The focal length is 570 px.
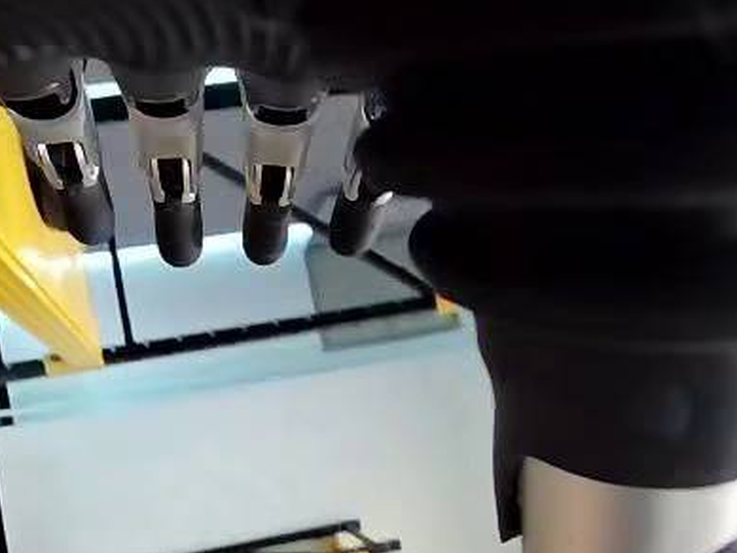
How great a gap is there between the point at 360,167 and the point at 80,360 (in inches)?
34.59

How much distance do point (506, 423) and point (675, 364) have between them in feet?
0.077

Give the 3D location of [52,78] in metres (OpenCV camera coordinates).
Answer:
(-0.059, -0.037, 0.103)

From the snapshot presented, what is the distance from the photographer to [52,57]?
0.305 ft

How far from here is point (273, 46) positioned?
70 millimetres

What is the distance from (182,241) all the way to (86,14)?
0.396 ft

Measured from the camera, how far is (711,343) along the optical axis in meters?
0.053

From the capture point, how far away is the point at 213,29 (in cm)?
6.9

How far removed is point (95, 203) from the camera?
0.513 ft

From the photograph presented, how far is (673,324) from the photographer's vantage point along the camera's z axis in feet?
0.171

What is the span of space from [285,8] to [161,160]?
0.091 meters

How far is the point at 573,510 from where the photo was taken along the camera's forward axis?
73 mm

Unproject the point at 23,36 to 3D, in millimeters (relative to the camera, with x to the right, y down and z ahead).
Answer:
(-44, -31, 71)

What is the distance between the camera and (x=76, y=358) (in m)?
0.813

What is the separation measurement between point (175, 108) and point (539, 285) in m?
0.084

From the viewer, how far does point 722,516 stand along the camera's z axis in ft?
0.212

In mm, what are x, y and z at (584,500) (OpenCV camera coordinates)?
(26, 28, 71)

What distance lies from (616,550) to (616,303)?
3.7cm
